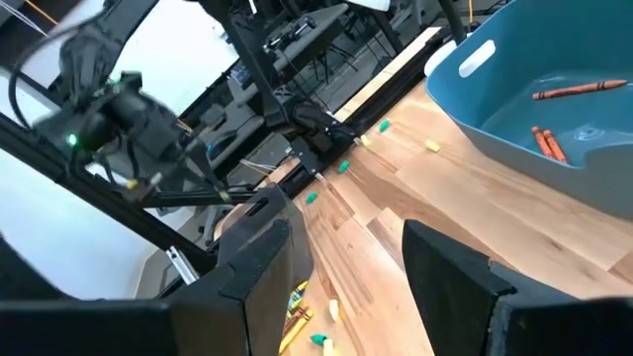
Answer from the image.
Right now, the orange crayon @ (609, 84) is 431 mm from the gripper tips.
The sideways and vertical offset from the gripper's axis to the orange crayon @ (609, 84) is 321 mm right and 29 mm up.
